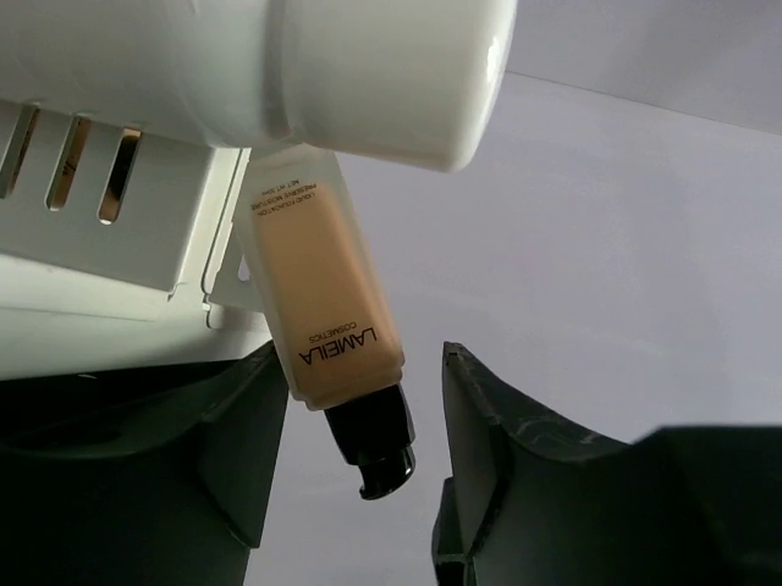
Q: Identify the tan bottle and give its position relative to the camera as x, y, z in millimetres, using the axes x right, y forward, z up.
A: -12, 125, -10
